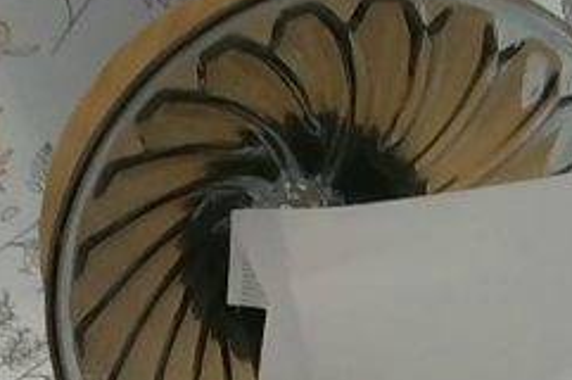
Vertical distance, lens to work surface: 31.1 centimetres.
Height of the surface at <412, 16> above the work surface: 15.8 centimetres.
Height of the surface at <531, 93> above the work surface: 15.2 centimetres.
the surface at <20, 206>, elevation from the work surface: 0.0 centimetres.
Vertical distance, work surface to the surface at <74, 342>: 15.7 centimetres.
